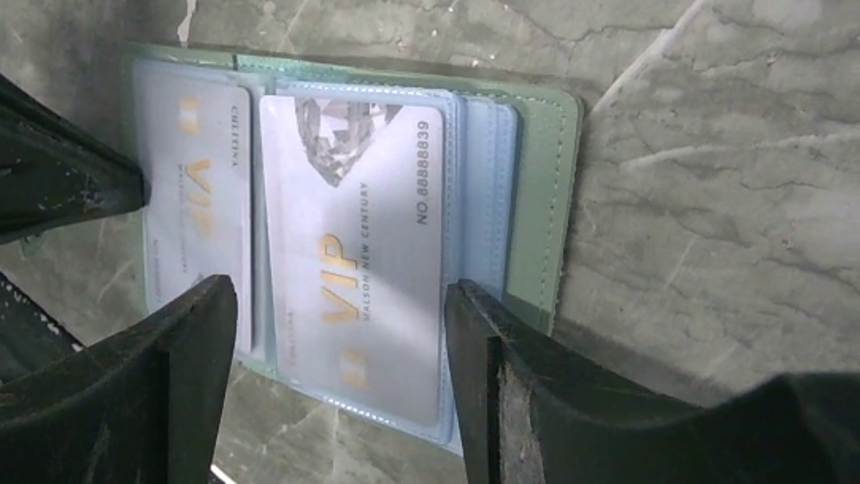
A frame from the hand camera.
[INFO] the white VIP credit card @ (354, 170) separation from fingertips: 3.1 centimeters
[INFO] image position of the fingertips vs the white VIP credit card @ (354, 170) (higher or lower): lower
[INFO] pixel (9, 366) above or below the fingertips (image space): below
